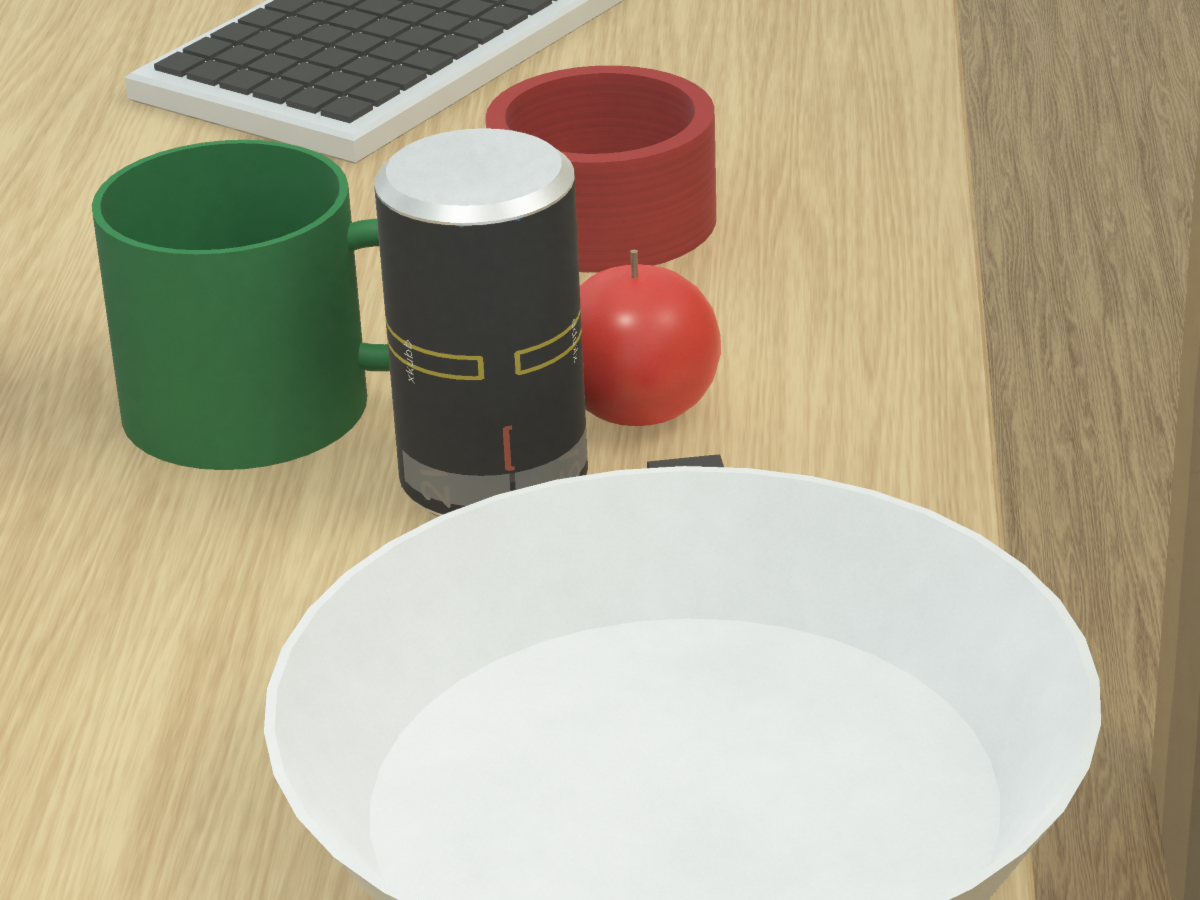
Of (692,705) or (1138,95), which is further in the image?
(1138,95)

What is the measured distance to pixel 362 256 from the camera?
1.194 m

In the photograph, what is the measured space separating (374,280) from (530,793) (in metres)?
0.343

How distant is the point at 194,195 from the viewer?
1095mm

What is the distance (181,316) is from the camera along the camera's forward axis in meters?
1.027

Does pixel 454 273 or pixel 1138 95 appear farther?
pixel 1138 95

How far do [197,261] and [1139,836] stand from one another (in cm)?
145.7

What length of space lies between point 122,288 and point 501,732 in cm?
23.2

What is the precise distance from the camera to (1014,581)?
0.905 meters

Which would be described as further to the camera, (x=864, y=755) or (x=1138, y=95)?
(x=1138, y=95)

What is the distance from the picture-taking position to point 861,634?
0.943 m

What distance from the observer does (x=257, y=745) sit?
0.918 m

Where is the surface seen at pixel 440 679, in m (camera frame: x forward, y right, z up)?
(0.931, -0.050, -0.072)

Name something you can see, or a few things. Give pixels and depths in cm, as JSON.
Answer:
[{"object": "can", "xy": [482, 315], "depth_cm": 97.3}, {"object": "mug", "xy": [237, 315], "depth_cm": 102.6}]

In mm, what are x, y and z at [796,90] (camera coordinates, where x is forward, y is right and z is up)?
(1315, 87, 158)

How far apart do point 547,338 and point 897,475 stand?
13.9 cm

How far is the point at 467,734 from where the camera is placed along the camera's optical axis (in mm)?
912

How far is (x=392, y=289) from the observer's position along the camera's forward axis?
3.237 ft
